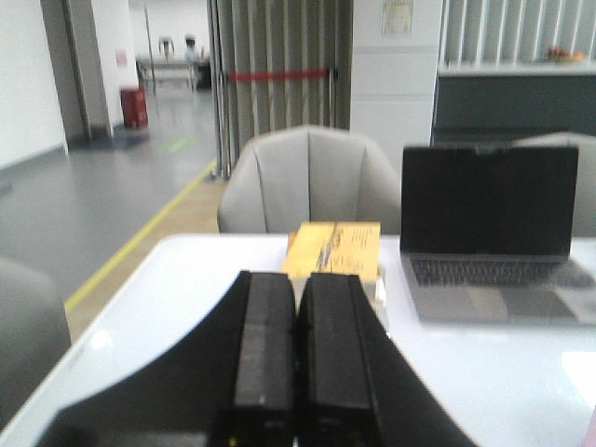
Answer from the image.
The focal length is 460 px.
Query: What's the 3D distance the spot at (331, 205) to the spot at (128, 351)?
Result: ~71.2 centimetres
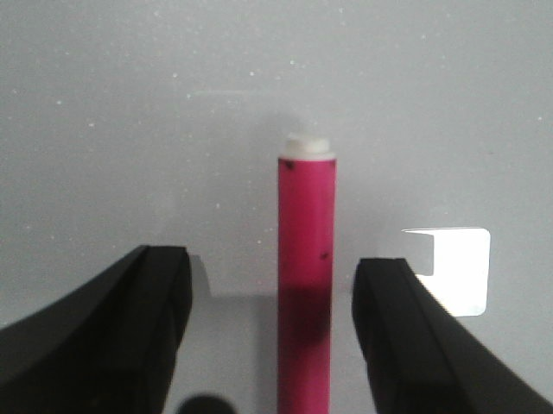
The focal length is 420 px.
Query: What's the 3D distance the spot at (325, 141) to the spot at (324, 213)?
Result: ~2.0 centimetres
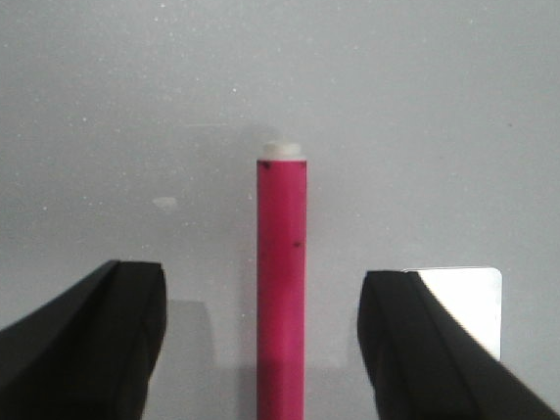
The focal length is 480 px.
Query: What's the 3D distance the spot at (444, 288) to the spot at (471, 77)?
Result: ~7.2 centimetres
